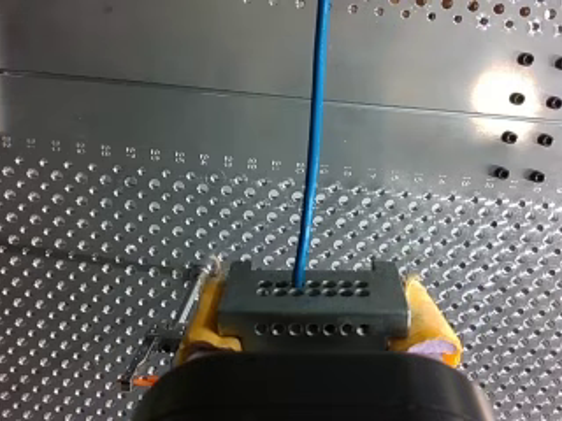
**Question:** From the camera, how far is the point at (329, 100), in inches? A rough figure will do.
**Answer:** 17 inches.

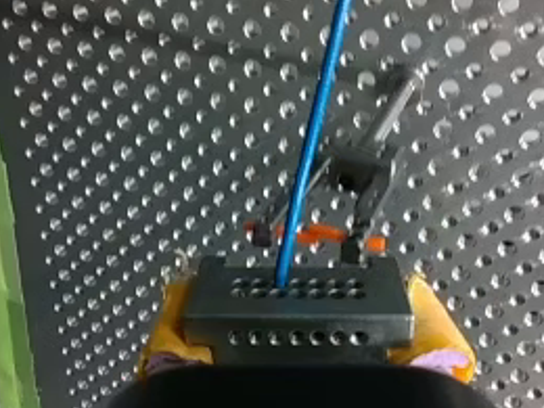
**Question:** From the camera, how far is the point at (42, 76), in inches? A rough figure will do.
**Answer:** 15 inches.

